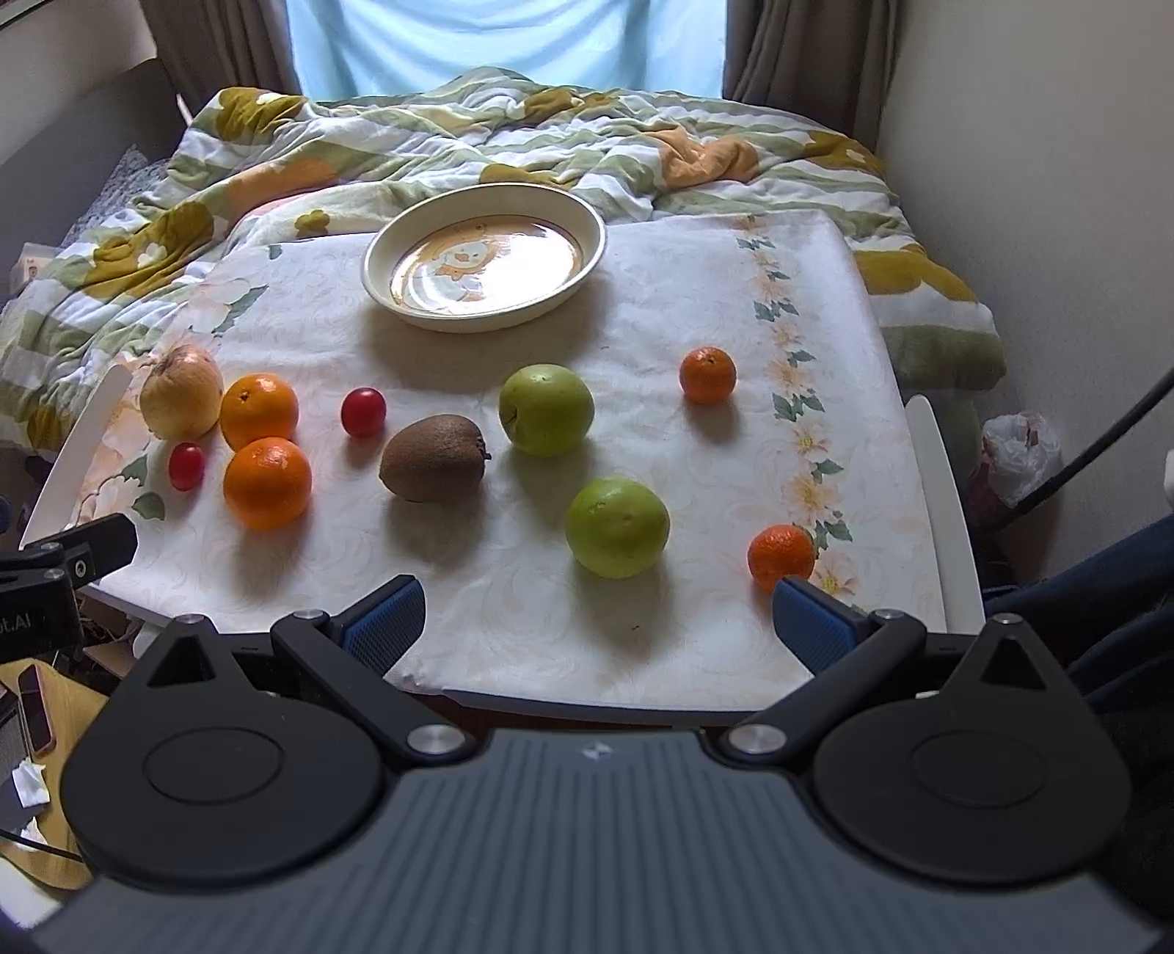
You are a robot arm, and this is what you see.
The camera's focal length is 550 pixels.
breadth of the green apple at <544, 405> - 54mm
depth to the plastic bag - 646mm
